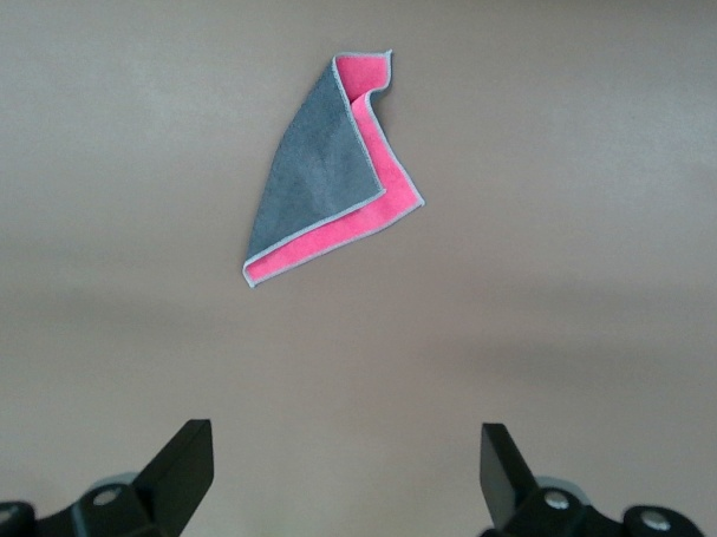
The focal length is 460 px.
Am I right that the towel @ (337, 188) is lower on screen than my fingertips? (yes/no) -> No.
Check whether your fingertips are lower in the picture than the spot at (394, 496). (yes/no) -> No.
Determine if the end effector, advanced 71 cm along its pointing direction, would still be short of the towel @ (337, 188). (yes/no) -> No.
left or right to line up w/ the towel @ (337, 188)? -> The lateral correction needed for the towel @ (337, 188) is to the left.
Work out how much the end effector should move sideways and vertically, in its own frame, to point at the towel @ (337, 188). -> To center the towel @ (337, 188) on the tool axis, the gripper moves 3.7 cm left and 10.7 cm up.
